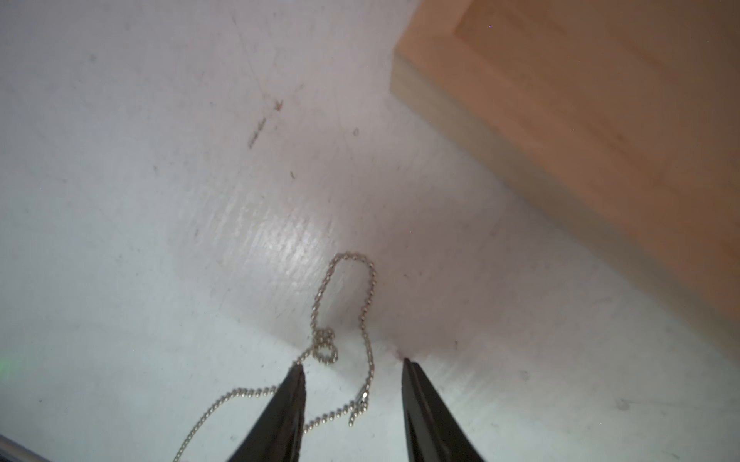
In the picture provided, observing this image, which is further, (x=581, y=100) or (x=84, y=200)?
(x=84, y=200)

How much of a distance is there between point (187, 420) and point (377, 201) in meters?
0.137

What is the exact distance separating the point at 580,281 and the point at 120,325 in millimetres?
183

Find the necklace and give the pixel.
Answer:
(370, 288)

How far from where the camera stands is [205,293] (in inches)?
4.12

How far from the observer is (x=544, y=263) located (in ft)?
0.286

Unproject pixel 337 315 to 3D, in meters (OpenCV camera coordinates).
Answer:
(-0.008, 0.031, 0.101)

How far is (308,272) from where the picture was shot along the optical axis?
97mm

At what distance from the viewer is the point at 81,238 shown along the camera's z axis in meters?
0.104

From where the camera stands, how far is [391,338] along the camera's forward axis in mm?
102

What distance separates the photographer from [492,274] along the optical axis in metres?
0.090

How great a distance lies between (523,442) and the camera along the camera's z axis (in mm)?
109

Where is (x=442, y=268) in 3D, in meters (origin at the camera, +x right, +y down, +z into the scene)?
(0.030, 0.013, 0.092)

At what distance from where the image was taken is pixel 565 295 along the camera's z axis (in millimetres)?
89

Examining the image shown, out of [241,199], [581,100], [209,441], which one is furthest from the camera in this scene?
[209,441]

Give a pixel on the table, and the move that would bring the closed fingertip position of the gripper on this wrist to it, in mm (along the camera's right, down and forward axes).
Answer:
(119, 200), offset (-90, -61, 2)

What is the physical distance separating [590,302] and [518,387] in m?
0.040

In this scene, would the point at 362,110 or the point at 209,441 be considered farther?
the point at 209,441

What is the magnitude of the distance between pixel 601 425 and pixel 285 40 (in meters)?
0.174
